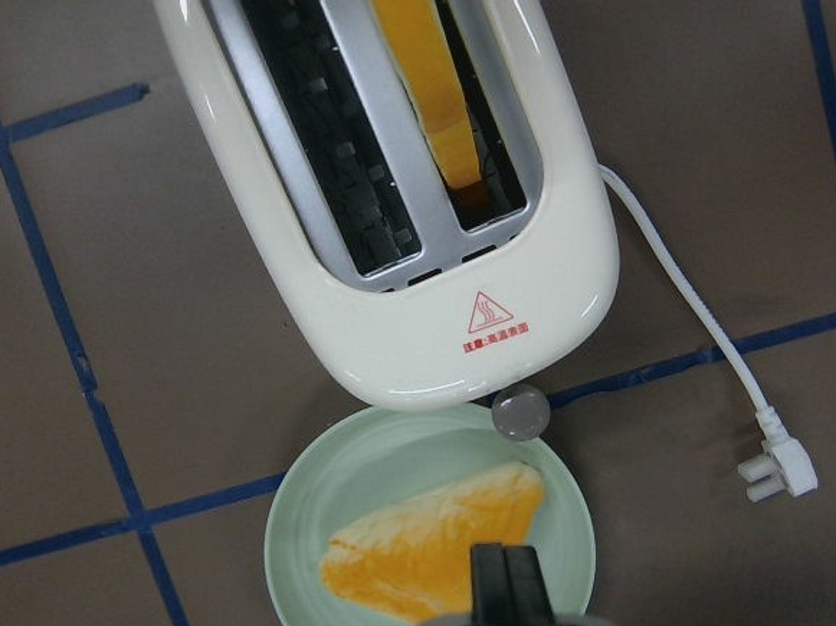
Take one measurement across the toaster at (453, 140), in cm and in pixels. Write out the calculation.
Physical size ~ 12.8 cm
Edge pixels: (250, 234), (570, 86)
Apparent size = sqrt((570 - 250)**2 + (234 - 86)**2) = 353 px
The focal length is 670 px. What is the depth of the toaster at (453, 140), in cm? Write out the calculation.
Distance from the camera = focal length * physical size / apparent size = 670 * 12.8 / 353 = 24.3 cm
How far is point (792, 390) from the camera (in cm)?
41.2
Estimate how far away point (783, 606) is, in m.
0.430
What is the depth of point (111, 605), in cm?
43.0
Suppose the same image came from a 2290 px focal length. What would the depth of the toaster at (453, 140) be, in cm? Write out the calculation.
Distance from the camera = focal length * physical size / apparent size = 2290 * 12.8 / 353 = 83.0 cm
